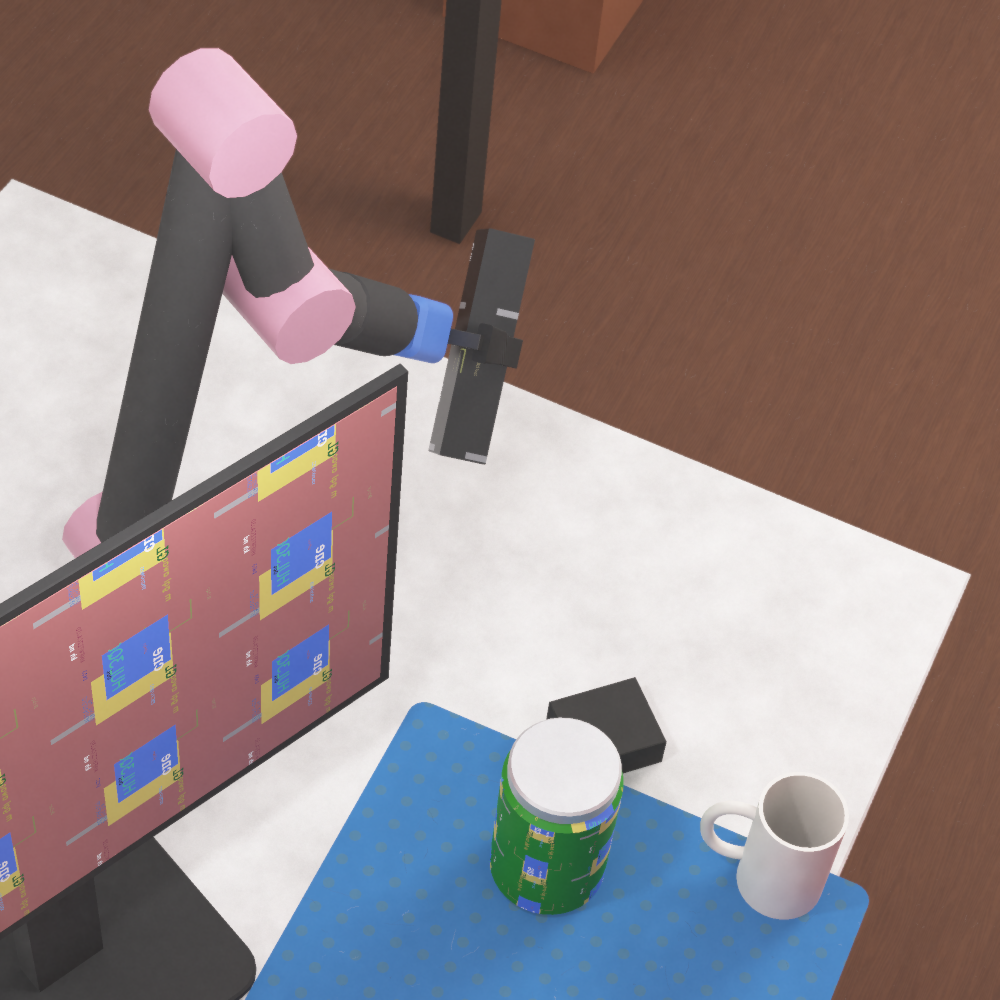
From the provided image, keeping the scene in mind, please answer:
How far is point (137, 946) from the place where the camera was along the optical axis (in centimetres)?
171.9

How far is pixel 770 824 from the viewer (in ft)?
5.868

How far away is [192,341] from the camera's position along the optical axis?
1.630 m

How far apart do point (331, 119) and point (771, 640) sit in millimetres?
1739

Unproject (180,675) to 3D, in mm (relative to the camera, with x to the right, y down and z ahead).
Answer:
(-203, 111, 1501)

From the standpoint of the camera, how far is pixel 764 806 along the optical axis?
1.750m

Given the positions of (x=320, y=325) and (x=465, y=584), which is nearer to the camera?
(x=320, y=325)

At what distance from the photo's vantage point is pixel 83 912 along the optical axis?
1.655 meters

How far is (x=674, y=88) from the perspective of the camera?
3.561 metres

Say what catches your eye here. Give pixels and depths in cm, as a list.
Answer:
- mug [777,863]: 172.1 cm

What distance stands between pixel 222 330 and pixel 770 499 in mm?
504

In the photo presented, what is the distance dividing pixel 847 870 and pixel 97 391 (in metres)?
1.181

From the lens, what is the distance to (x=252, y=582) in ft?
4.873

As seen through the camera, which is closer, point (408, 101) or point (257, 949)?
point (257, 949)

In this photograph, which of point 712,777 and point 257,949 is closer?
point 257,949

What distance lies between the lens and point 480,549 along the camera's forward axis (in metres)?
1.969

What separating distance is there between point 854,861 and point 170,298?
1460mm

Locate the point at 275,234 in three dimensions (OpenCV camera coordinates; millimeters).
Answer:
(-149, -177, 1576)
